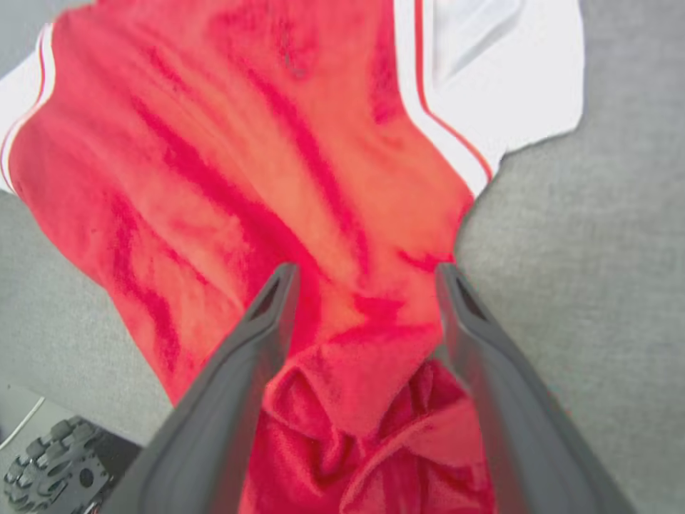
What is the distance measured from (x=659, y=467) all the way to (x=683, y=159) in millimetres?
133

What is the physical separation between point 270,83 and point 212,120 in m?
0.040

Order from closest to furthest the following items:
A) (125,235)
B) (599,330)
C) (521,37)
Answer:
(599,330), (521,37), (125,235)

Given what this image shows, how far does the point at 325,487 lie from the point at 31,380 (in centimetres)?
23.5

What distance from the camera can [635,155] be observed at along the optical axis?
148mm

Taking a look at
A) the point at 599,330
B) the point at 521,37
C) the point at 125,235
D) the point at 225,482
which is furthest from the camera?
the point at 125,235

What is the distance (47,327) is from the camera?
0.252m

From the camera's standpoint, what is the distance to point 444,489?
0.514 ft

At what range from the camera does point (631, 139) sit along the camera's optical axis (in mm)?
149

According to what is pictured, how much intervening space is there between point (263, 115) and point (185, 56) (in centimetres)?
6.6

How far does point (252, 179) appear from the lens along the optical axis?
0.190 m

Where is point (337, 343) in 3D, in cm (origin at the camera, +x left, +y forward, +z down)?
(0.3, 16.5, 4.1)

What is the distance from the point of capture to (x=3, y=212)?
0.903 feet

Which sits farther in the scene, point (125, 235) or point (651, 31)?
point (125, 235)

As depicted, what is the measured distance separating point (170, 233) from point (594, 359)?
21.8 centimetres

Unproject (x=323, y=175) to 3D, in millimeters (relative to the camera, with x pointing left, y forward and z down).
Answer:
(10, 184, -43)

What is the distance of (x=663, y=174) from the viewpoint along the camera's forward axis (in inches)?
5.64

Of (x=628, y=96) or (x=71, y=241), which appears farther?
(x=71, y=241)

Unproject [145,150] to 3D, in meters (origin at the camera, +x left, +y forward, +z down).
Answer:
(0.118, 0.214, -0.064)

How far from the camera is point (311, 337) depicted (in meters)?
0.174

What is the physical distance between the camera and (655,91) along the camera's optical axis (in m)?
0.150

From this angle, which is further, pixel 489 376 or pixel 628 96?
pixel 628 96

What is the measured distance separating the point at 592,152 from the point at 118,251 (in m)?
0.264
